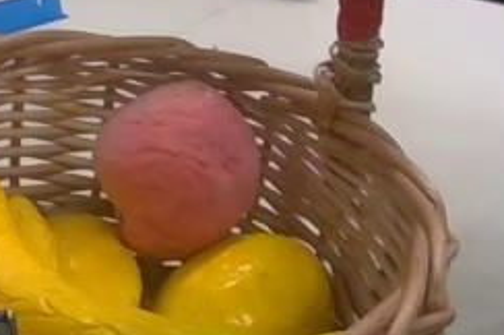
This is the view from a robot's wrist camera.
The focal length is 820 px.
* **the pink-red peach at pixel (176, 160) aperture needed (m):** 0.054
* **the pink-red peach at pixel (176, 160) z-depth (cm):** 26.9
